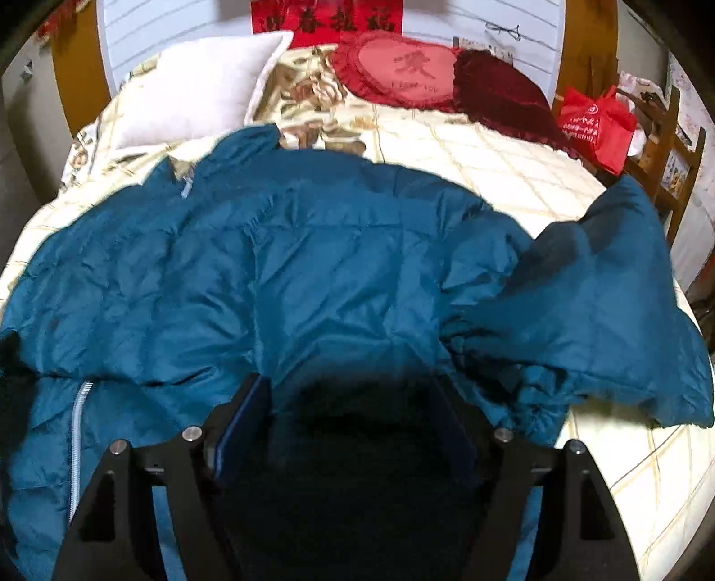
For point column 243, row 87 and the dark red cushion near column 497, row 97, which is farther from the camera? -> Of point column 243, row 87 and the dark red cushion near column 497, row 97, the one sitting further away is the dark red cushion near column 497, row 97.
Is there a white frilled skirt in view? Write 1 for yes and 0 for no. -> 0
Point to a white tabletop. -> This photo doesn't show any white tabletop.
